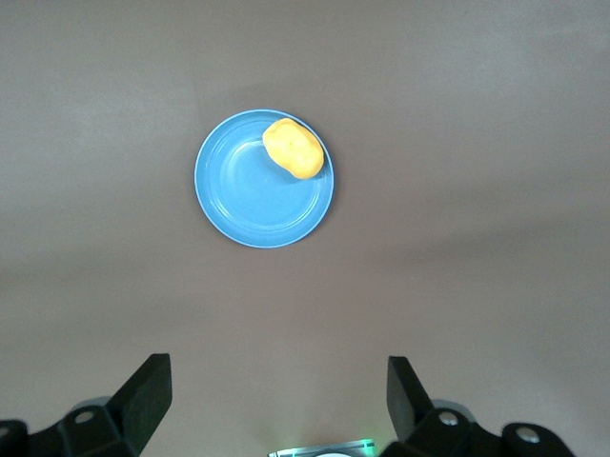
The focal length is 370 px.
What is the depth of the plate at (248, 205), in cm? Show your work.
Physical span ≈ 20.4 cm
Opposite edges: (194, 178), (334, 178)
Span in pixels = 334 − 194 = 140 px
Depth = focal length × physical span ÷ span in pixels = 370 × 20.4 ÷ 140 = 53.9 cm
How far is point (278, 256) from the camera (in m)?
0.581
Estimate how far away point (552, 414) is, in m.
0.644
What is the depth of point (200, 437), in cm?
66.4
